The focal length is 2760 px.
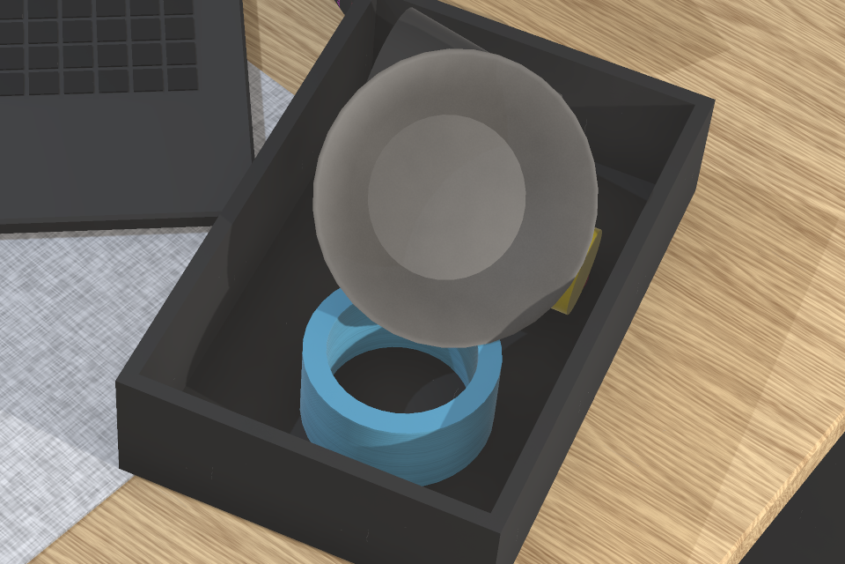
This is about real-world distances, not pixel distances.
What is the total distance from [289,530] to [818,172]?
0.381 metres

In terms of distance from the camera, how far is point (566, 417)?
4.440ft

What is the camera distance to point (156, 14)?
1555mm

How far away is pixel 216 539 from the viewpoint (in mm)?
1362

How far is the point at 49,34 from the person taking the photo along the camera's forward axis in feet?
5.055

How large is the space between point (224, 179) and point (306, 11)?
0.146 m

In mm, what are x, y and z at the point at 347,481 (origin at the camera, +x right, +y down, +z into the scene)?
(-36, 94, 1304)

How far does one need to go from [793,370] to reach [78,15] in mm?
446

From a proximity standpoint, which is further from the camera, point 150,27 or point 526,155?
point 150,27

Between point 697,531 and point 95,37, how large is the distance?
0.443 metres

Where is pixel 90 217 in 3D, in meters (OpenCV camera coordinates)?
(-0.176, -0.034, 1.465)

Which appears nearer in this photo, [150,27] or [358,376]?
[358,376]

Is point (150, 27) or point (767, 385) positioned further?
point (150, 27)

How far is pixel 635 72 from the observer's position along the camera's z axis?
57.74 inches

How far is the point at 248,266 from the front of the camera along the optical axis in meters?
1.444

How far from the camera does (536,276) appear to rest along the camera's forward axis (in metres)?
1.392

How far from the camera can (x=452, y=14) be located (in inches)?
58.44
